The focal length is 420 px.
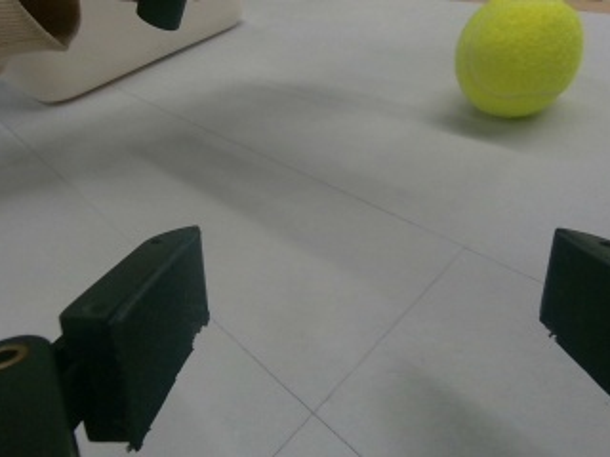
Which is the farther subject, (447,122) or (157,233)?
(447,122)

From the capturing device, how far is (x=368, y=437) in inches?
4.98

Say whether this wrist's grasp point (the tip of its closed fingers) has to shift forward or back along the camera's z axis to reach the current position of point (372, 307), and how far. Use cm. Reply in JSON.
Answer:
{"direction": "forward", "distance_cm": 5.0}

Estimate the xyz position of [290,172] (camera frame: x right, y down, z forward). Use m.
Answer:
(-0.008, -0.032, 0.241)

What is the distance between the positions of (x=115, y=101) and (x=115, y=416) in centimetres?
35.2

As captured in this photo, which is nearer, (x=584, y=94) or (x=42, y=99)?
(x=584, y=94)

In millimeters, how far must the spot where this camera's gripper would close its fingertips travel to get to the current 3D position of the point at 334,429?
61

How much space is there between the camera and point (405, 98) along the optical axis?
0.282 metres

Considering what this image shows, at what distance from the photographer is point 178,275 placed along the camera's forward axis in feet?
0.272

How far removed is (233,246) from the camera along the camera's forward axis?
20.3 centimetres

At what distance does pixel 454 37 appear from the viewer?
348 mm

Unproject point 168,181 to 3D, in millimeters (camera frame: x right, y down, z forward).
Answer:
(-82, -28, 256)

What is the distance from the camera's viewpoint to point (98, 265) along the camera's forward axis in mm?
211

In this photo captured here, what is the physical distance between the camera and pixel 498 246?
171mm

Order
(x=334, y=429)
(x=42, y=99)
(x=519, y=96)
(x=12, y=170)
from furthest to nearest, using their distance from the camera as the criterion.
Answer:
(x=42, y=99) → (x=12, y=170) → (x=519, y=96) → (x=334, y=429)

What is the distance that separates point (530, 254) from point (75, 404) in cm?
16.3

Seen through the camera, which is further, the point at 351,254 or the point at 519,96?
the point at 519,96

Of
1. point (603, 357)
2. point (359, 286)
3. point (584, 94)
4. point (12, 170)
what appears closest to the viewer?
point (603, 357)

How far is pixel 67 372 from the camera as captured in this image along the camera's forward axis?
0.210ft

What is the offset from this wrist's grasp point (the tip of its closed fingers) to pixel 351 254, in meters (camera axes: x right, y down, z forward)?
(0.004, 0.005, 0.073)

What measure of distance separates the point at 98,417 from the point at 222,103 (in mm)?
289

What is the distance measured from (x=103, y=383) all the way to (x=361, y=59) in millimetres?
334

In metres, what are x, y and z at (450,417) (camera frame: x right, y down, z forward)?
(0.045, 0.059, 0.125)

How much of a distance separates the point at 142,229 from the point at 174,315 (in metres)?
0.158

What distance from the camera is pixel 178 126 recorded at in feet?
1.018

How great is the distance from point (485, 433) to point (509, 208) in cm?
10.6

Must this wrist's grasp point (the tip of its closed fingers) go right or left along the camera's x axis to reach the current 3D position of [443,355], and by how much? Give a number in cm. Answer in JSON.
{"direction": "right", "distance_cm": 3.1}
